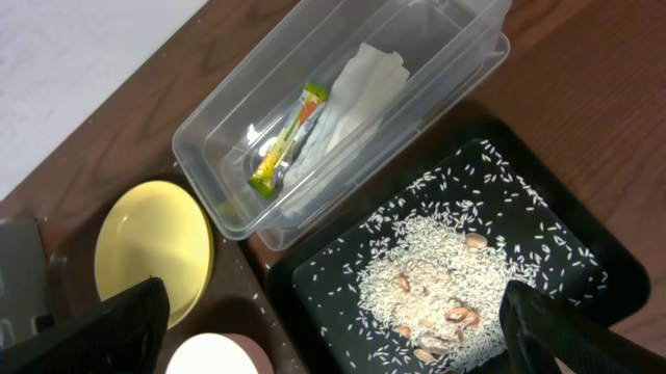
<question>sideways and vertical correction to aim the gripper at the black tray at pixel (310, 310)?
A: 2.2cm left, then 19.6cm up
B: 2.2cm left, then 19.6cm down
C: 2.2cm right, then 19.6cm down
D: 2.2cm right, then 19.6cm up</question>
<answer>B</answer>
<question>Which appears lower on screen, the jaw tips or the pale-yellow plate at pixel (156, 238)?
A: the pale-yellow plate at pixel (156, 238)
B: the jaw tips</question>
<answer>B</answer>
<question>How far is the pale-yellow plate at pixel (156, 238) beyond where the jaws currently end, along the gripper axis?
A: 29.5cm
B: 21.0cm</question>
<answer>A</answer>
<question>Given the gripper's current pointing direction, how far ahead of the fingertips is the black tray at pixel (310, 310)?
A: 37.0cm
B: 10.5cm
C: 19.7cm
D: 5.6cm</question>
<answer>C</answer>
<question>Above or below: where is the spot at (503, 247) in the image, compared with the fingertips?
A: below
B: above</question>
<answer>B</answer>
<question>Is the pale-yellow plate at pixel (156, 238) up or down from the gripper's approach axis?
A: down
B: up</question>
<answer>A</answer>
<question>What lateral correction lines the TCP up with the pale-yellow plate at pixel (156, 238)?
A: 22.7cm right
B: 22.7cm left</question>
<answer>B</answer>
